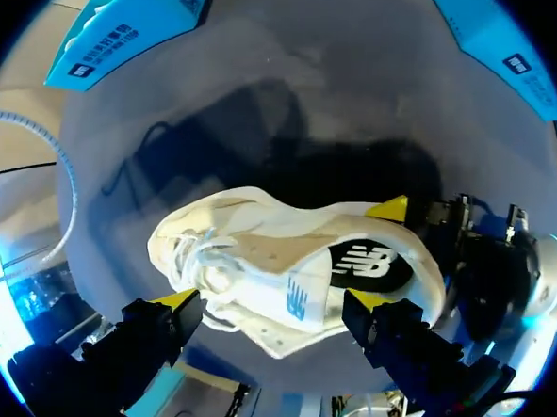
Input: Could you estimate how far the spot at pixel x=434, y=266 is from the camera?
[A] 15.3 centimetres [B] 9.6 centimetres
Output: [B] 9.6 centimetres
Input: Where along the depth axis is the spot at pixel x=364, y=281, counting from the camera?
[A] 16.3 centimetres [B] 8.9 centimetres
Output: [A] 16.3 centimetres
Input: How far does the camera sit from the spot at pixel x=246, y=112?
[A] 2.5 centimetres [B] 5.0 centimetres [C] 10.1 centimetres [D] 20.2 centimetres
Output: [D] 20.2 centimetres
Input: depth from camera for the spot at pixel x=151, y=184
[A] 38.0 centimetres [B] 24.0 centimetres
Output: [B] 24.0 centimetres
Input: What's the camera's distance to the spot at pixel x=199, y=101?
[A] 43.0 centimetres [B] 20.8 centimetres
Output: [B] 20.8 centimetres
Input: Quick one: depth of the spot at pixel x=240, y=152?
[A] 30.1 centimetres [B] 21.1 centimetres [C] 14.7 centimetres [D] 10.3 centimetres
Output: [B] 21.1 centimetres
